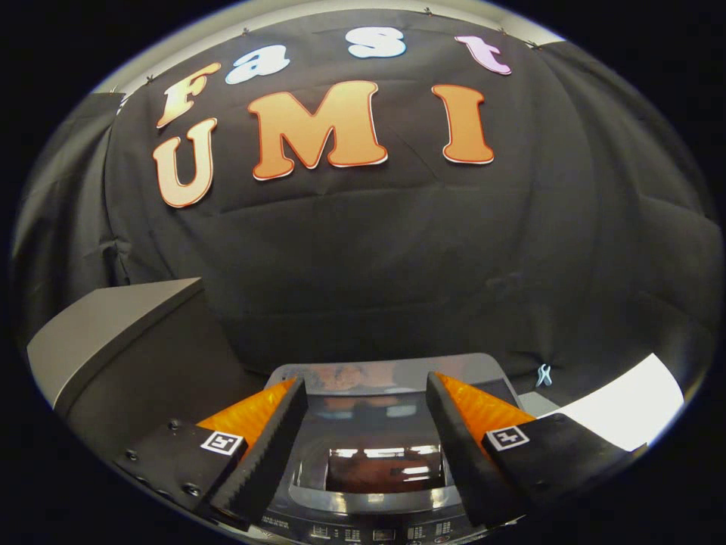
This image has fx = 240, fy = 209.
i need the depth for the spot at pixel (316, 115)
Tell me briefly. 54.0 cm, roughly.
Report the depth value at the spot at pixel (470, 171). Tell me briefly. I'd estimate 60.9 cm.
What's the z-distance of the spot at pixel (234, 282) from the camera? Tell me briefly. Its depth is about 73.2 cm.
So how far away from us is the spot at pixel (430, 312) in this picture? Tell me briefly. It's roughly 77.9 cm from the lens.
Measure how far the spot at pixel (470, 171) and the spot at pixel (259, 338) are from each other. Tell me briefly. Approximately 96.1 cm.
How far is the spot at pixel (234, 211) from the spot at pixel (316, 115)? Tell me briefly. About 40.5 cm.
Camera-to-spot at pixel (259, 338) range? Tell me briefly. It's roughly 81.8 cm from the lens.
